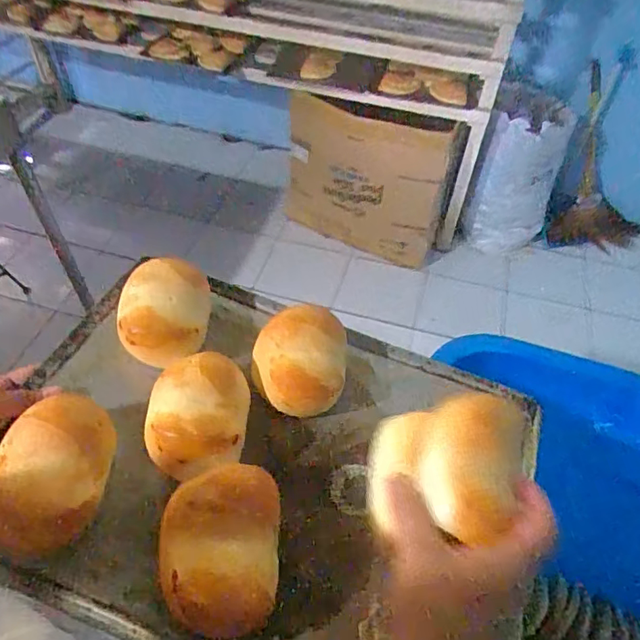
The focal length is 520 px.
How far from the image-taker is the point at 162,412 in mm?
435

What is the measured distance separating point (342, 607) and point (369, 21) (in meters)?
1.492

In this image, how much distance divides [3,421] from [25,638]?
0.177 meters

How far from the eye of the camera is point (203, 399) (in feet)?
1.478

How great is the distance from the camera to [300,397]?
0.482 meters

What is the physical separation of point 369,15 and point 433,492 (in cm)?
140.9

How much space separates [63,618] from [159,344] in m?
0.220

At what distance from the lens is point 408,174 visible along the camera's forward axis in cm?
182.4

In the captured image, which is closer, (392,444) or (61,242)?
(392,444)

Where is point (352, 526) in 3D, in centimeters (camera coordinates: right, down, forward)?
(2.7, 17.2, 43.6)

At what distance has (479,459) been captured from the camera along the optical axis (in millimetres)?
355

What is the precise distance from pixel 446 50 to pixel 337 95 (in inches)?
16.61

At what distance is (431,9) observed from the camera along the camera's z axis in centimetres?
126.6

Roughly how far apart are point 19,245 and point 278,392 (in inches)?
11.85

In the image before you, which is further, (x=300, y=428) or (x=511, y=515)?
(x=300, y=428)

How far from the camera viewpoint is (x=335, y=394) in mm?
480

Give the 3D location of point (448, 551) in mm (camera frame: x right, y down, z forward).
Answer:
(81, 147, 333)

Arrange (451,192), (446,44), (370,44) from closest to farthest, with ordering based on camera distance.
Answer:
(446,44), (370,44), (451,192)

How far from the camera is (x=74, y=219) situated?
0.500 metres

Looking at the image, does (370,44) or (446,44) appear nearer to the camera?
(446,44)

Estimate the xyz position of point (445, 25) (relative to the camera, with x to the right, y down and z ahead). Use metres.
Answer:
(0.323, -0.759, 1.351)

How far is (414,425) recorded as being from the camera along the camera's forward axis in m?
0.397

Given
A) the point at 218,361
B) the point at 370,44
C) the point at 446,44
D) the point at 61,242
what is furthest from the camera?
the point at 370,44
